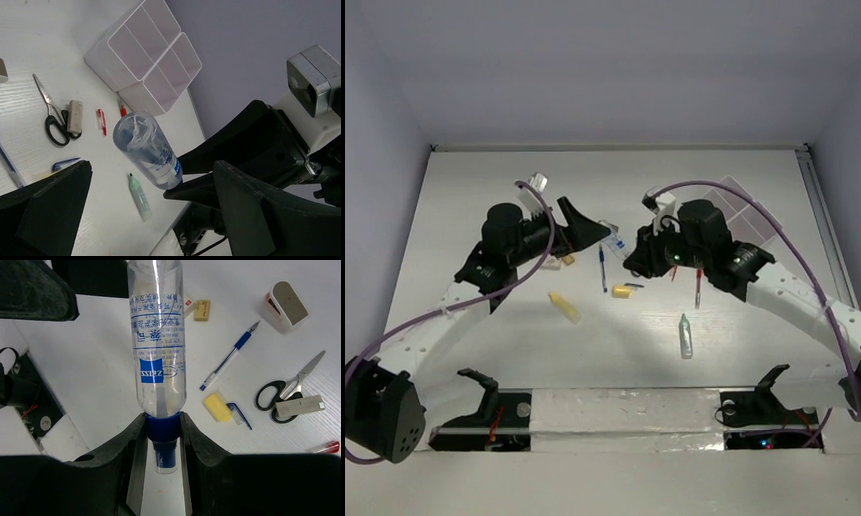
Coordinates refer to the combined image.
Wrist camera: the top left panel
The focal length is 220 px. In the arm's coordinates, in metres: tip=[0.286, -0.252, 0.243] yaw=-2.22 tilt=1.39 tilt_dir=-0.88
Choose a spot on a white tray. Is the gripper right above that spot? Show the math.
White tray: pixel (102, 63)
Where the gripper would land: (145, 165)
Offset right in the image ≈ 0.080 m, ignoring height (the point only appears left of the landing spot because of the viewpoint)
Offset up in the image ≈ 0.247 m
Image right, in the arm's axes = (cos(yaw), sin(yaw)) = (cos(-2.22), sin(-2.22)) = (-0.605, -0.797)
Image up, in the arm's axes = (-sin(yaw), cos(yaw)) = (0.797, -0.605)
Move = offset right * image right + offset up * image up = 0.080 * (-0.605, -0.797) + 0.247 * (0.797, -0.605) = (0.148, -0.213) m
Target = tip + move = (0.286, -0.252) + (0.148, -0.213) = (0.434, -0.465) m
Length of the move = sqrt(0.148^2 + (-0.213)^2) = 0.259 m
Lined up (within 0.02 m)? 0.259 >= 0.02, so no
